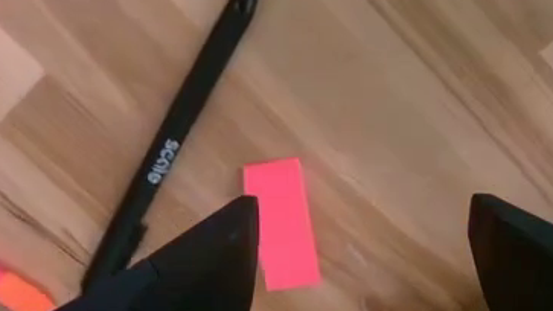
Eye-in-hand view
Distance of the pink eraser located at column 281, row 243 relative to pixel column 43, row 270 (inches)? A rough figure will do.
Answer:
4 inches or so.
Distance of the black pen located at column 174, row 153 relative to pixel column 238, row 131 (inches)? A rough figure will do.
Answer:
1 inch or so.
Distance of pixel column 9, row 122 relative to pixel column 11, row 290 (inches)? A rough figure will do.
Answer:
3 inches or so.
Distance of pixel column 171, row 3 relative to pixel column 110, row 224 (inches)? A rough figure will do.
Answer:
3 inches or so.
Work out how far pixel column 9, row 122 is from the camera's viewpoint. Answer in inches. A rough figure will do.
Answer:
I'd say 8 inches.
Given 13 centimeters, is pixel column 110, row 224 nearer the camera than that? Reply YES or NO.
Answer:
NO
